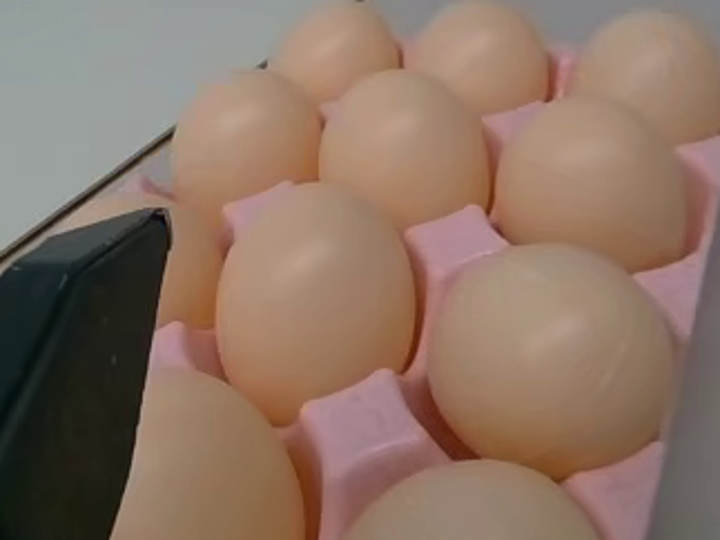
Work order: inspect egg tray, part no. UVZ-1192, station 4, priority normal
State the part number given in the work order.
UVZ-1192
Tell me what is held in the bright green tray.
The tray is pink, not green; it holds eggs.
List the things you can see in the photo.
Eggs, a pink tray, a dark gripper finger
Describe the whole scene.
Several light brown eggs sit in the cups of a pink tray, which fills most of the view. A dark gripper finger reaches in from the left, and a plain pale grey surface shows in the upper left corner. A blurry grey shape runs along the right edge.
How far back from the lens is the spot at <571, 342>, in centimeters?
about 13.0 centimetres
